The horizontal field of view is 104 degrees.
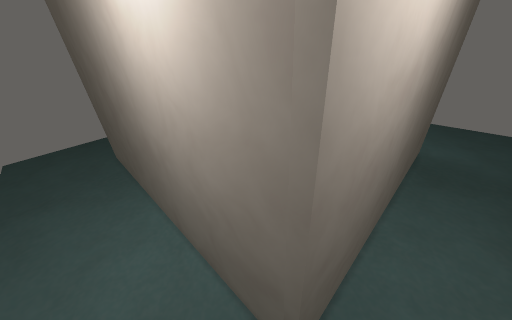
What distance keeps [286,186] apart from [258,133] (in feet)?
0.565

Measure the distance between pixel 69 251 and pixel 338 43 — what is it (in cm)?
252.5

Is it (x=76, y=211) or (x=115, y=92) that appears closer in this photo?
(x=115, y=92)

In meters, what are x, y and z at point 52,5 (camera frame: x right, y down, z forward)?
(-2.109, -1.601, 2.081)

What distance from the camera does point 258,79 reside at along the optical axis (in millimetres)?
497

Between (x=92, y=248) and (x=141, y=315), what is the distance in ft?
2.915

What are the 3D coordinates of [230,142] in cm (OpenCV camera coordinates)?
(-8.9, -6.1, 69.8)

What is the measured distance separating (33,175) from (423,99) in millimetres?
4790

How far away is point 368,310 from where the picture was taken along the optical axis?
1.288 metres

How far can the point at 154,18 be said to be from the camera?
735mm

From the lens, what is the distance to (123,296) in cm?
143.8

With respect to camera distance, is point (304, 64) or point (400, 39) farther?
point (400, 39)

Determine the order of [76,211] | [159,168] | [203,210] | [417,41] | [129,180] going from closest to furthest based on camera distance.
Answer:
[417,41] < [203,210] < [159,168] < [76,211] < [129,180]

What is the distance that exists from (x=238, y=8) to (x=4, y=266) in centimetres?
272.2

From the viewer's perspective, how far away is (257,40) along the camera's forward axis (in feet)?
1.490

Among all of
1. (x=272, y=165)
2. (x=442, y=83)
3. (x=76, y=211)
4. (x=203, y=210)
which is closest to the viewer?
(x=272, y=165)

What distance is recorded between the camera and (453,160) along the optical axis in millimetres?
2748

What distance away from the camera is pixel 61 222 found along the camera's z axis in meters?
2.107

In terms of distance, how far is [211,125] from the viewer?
0.744 meters

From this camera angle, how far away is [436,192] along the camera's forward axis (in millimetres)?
2212

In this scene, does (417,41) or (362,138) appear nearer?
(362,138)

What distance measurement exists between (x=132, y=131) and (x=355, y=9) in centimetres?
183.6

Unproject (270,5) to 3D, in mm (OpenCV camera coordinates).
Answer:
(29, -308, 400)
